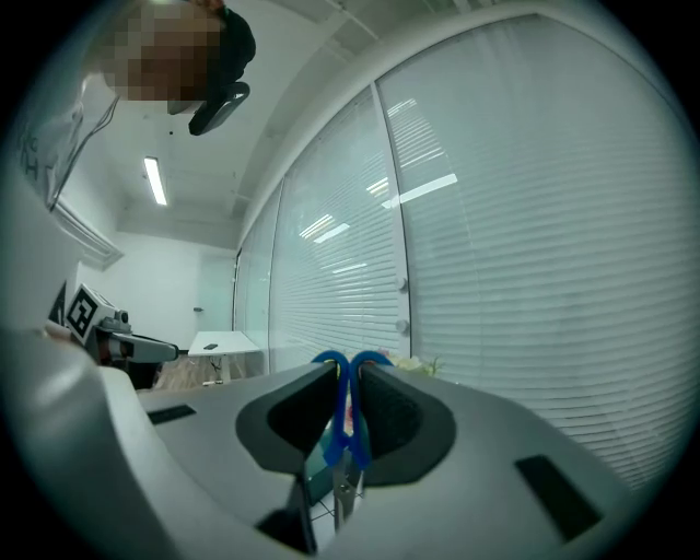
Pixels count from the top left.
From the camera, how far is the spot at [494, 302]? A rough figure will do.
273 mm
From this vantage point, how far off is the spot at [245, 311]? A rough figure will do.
1949 mm
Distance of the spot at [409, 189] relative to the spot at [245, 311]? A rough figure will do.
2284 mm
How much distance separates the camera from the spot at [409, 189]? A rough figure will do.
444 mm
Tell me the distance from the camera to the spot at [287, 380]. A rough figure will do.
75 mm
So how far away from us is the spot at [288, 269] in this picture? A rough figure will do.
1001 mm
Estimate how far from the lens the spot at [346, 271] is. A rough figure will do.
609 mm
